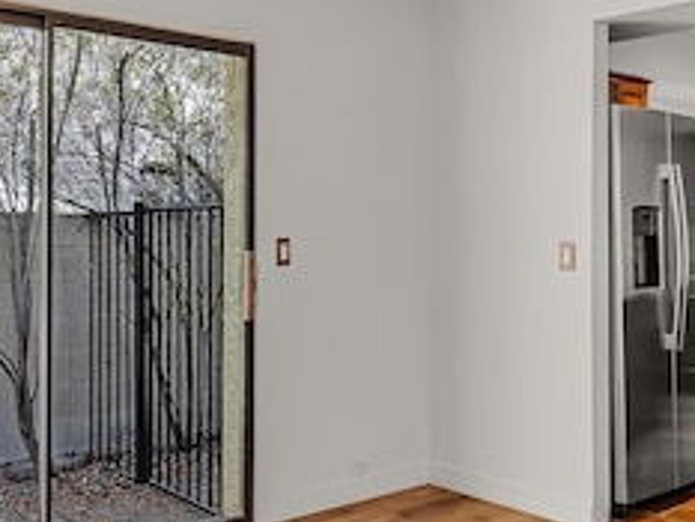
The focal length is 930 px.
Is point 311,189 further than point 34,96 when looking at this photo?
Yes

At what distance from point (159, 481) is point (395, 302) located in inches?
57.0

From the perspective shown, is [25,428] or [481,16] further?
[481,16]

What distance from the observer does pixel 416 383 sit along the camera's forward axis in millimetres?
4789

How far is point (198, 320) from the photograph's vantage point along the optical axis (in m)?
4.07

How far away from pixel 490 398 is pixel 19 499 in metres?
2.26

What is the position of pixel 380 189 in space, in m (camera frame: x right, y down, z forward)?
(0.15, -0.35, 4.58)

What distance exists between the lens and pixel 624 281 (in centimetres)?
434

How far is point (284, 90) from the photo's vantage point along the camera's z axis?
4.16 meters

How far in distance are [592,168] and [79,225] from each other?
2.22m

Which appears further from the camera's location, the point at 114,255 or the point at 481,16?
the point at 481,16

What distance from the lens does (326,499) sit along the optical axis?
4.33m

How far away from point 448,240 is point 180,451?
1.71 metres

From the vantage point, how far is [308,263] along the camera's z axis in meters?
4.28

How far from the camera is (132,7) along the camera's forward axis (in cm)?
361

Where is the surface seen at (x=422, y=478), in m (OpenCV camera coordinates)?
(0.37, 1.12, 4.80)

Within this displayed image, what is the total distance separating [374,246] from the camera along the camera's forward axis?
4551 millimetres

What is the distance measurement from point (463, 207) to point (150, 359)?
68.9 inches

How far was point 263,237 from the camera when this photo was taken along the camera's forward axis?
13.4ft

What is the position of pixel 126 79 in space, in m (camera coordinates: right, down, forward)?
(-0.91, -0.74, 3.72)

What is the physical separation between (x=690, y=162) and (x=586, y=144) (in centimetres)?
90
